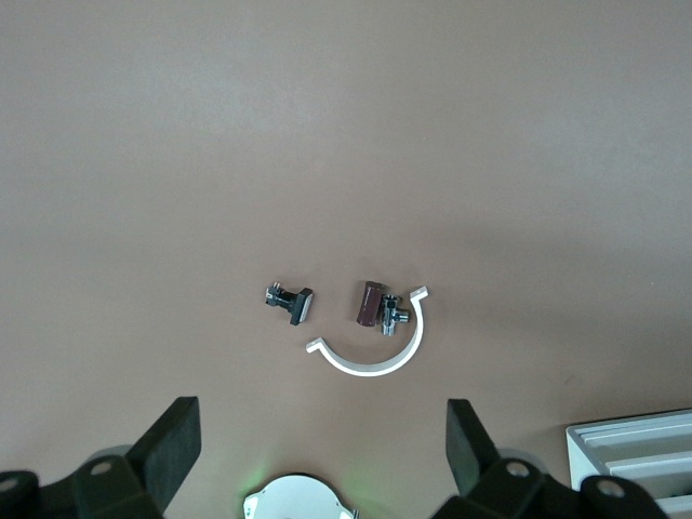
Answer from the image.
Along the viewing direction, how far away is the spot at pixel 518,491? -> 9.8 centimetres.
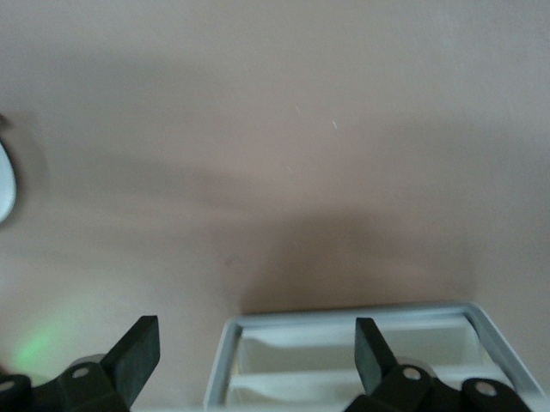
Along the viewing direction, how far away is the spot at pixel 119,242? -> 37.4 centimetres.
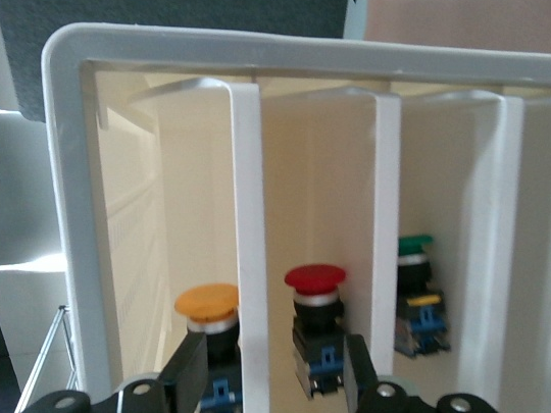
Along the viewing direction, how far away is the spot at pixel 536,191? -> 23.0 centimetres.
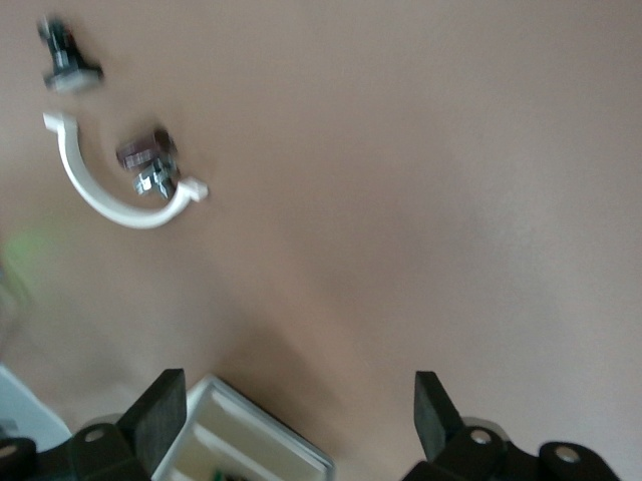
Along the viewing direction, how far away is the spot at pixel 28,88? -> 44.7 centimetres.
